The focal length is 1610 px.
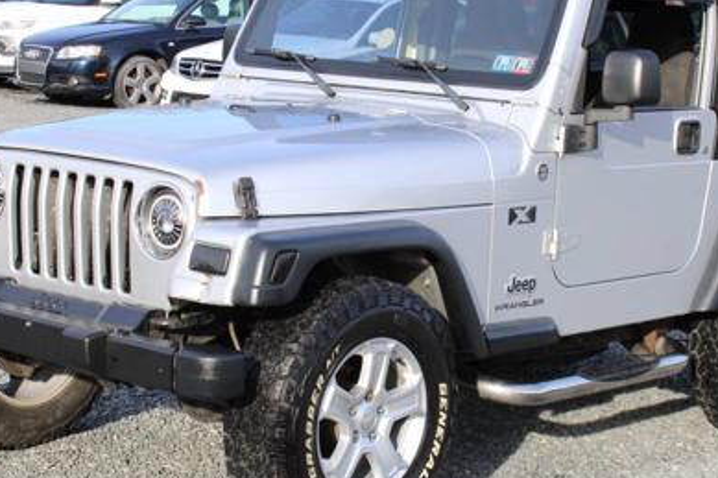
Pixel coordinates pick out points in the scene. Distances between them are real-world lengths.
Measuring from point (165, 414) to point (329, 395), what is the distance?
5.62 ft

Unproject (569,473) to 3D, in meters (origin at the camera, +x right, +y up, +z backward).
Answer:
(0.79, -0.88, -6.01)

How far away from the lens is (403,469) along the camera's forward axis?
16.8 ft

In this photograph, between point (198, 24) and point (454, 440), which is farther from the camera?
point (198, 24)

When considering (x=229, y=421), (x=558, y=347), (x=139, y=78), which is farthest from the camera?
(x=139, y=78)

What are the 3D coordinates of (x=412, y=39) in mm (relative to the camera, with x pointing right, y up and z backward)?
(198, 739, -5971)

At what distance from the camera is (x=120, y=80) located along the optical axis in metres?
18.6

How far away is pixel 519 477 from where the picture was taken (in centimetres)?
592

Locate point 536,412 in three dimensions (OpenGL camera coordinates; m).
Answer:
(0.74, -0.73, -6.76)

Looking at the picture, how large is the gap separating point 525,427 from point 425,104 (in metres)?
1.53

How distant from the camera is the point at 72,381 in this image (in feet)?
19.6

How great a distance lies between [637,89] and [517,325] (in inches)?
35.6

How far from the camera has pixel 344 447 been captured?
4.98 meters

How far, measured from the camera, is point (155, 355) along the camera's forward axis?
4.63 m

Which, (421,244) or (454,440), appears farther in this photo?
(454,440)

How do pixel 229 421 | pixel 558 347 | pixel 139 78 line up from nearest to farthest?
pixel 229 421 → pixel 558 347 → pixel 139 78

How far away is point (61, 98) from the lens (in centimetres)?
1990

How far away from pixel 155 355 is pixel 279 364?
365mm

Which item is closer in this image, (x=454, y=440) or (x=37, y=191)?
(x=37, y=191)

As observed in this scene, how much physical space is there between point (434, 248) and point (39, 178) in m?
1.28

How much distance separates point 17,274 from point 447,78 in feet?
5.57

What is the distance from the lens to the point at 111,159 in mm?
4931

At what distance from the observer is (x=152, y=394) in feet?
22.1
